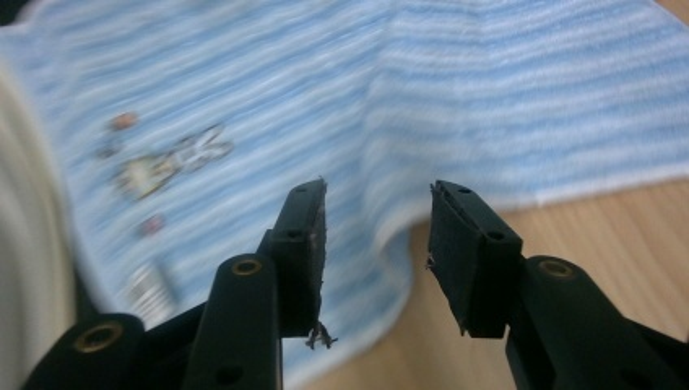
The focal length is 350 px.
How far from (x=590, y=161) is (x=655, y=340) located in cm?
17.1

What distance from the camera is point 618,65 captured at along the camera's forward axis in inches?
8.53

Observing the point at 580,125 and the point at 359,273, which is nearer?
the point at 359,273

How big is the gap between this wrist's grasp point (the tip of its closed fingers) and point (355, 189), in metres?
0.075

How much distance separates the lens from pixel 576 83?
8.34 inches

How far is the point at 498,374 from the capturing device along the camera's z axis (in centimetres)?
17.1

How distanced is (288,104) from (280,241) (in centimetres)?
13.6

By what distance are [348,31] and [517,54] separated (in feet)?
0.340

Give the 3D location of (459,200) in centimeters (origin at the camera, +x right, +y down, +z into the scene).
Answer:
(2.9, 0.2, 8.9)

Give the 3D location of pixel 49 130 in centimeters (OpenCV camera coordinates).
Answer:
(-15.8, -3.4, 18.9)

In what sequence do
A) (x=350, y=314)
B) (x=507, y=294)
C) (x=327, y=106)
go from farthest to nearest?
(x=327, y=106) > (x=350, y=314) > (x=507, y=294)

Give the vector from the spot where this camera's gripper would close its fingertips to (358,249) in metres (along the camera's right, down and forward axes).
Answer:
(-0.002, 0.021, 0.068)

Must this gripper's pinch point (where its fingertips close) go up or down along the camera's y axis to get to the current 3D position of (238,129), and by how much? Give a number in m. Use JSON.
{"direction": "up", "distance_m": 0.042}

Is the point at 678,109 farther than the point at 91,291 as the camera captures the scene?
Yes

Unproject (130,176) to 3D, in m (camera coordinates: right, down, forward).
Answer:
(-0.110, -0.009, 0.181)

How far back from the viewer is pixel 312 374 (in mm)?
165

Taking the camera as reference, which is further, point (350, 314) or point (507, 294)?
point (350, 314)

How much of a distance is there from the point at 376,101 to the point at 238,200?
93 millimetres

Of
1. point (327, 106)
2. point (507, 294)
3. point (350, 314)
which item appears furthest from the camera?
point (327, 106)

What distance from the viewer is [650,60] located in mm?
219

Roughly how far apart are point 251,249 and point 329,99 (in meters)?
0.091

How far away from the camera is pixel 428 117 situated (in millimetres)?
200

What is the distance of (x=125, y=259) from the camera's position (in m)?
0.173

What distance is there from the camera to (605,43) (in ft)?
0.721

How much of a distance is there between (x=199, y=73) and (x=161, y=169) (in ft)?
0.189

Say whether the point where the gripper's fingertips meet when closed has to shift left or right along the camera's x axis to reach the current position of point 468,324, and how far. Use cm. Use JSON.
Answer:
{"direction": "right", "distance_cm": 1.9}

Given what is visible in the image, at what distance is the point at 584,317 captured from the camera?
0.057m
